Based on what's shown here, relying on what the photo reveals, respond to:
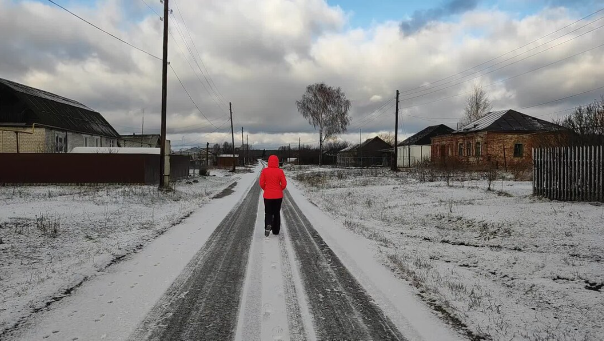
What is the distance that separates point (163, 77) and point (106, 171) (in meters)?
7.04

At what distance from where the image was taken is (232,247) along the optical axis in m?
6.74

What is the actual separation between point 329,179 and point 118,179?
50.5ft

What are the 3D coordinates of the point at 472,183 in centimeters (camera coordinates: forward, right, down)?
(1961, 935, 72)

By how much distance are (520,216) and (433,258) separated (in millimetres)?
4383

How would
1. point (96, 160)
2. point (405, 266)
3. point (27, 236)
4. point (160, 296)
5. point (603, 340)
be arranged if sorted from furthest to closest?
point (96, 160) > point (27, 236) > point (405, 266) > point (160, 296) > point (603, 340)

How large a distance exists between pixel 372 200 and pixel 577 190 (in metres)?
6.87

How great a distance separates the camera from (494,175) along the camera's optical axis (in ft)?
66.0

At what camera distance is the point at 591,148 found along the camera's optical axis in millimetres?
10320

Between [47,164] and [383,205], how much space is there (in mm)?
19135

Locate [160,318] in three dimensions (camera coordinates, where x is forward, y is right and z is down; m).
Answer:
(3.59, -1.42, 1.49)

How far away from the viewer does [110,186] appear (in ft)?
66.3

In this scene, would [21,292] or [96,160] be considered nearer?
[21,292]

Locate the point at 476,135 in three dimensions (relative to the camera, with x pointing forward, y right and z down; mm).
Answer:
(39125, 19154, -3803)

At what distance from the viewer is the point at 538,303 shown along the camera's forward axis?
13.4ft

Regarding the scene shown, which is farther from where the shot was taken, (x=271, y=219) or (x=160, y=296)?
(x=271, y=219)

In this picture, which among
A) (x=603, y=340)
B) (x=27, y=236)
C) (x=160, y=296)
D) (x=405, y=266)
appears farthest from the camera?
(x=27, y=236)

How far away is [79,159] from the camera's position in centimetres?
2053

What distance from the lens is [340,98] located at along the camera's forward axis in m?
57.2

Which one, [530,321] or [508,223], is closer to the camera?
[530,321]

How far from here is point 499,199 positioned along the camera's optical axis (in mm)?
12453

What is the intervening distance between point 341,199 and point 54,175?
16667 mm

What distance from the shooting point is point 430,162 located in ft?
116
